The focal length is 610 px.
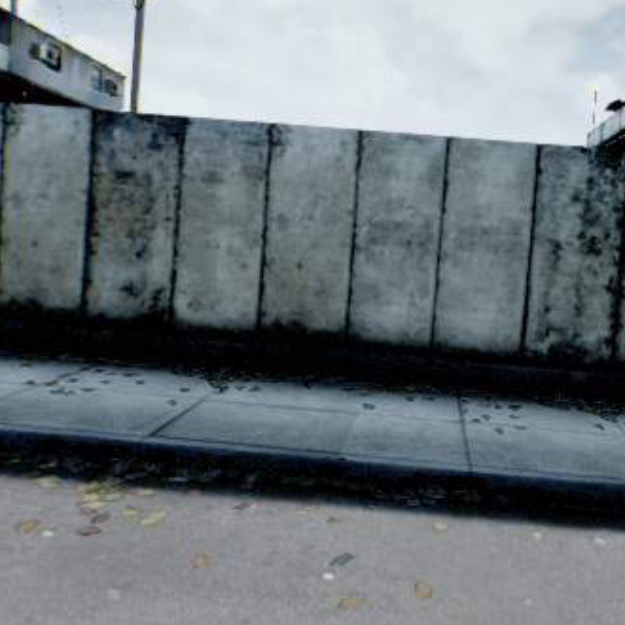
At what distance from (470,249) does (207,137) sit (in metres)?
3.91

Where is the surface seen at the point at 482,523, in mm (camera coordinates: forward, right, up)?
(4732, 1356, -1643)

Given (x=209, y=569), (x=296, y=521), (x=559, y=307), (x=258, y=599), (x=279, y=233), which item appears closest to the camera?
(x=258, y=599)

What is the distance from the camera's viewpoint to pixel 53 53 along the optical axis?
849 inches

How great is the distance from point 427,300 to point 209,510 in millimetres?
4292

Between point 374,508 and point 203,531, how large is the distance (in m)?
1.30

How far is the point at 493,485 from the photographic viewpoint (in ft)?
17.2

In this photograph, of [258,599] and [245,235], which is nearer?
[258,599]

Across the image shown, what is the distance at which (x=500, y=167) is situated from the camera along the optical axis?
7.74m

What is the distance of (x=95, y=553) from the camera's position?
431cm

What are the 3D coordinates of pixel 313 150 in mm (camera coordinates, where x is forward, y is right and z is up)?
(8232, 61, 2229)

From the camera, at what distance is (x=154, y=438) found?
592cm

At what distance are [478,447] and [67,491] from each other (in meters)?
3.55

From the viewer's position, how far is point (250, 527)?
15.3 feet

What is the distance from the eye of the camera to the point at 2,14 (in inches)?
791

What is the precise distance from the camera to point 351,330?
8393mm

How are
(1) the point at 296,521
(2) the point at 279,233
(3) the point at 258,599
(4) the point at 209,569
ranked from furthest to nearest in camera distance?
1. (2) the point at 279,233
2. (1) the point at 296,521
3. (4) the point at 209,569
4. (3) the point at 258,599

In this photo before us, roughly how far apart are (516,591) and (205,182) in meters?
6.54

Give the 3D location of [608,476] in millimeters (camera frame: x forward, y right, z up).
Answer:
(5201, 2680, -1471)

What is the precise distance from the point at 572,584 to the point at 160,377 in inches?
224

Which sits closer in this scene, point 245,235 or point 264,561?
point 264,561

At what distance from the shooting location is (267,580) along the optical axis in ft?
13.1

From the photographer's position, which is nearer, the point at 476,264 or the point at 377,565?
the point at 377,565
